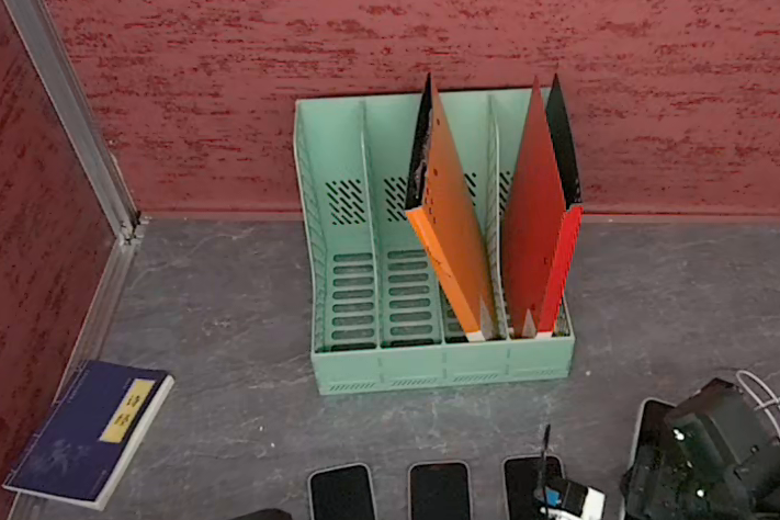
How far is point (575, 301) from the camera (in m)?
1.142
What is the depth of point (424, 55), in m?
1.041
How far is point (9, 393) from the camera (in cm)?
97.8
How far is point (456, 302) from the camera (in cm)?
92.6
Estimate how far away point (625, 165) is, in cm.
119.6
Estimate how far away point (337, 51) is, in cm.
104.1
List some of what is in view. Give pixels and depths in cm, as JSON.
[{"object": "orange folder", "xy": [443, 217], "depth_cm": 85.8}, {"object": "green plastic file organizer", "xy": [384, 317], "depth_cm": 111.2}]
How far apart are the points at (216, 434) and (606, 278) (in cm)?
58.0
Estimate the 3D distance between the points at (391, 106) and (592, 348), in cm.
41.8
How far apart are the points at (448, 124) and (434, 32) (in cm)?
11.8
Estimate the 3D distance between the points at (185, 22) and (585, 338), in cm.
66.8
